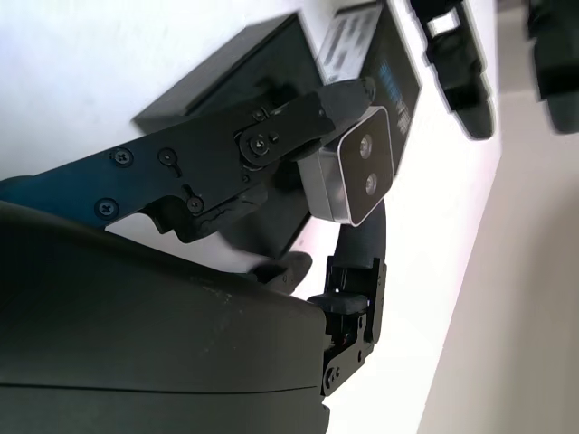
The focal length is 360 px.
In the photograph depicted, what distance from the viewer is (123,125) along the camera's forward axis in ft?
0.478

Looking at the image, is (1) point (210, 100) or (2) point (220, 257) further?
(2) point (220, 257)

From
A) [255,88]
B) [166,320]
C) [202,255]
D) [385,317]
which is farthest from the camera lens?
[385,317]

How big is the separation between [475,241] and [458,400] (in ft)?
1.139

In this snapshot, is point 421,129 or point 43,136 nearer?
point 43,136

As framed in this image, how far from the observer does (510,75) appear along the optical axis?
1.029m

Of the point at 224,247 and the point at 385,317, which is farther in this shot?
the point at 385,317

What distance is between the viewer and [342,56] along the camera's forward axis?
23.4cm

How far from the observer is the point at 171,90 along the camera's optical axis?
0.513 feet

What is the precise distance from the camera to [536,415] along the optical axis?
642 mm

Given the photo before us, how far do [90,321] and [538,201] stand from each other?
99.3cm

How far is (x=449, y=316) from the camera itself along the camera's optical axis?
0.657 metres

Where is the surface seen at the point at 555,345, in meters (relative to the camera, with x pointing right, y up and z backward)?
(0.504, -0.250, -0.688)

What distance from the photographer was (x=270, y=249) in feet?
0.547

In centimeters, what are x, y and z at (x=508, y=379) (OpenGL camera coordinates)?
(41.4, -31.6, -68.8)

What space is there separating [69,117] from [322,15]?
0.185m

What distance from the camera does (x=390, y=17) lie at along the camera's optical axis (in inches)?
9.52

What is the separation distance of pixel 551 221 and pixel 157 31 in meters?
0.919

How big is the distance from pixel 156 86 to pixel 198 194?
10.0 cm

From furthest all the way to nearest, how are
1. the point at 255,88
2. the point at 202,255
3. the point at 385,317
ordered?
the point at 385,317
the point at 202,255
the point at 255,88

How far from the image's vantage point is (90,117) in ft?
0.446

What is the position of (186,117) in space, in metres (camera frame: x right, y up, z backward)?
(-0.039, 0.036, -0.127)

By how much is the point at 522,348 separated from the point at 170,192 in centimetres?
83.6
